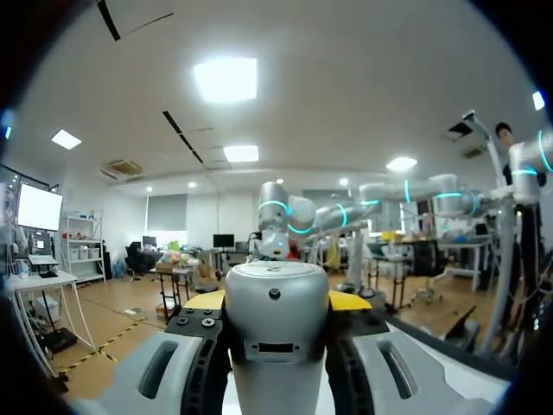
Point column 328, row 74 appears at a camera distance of 1.44 m.
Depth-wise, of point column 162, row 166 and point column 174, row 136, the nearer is point column 174, row 136.
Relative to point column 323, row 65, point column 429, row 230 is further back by 2.87 m.
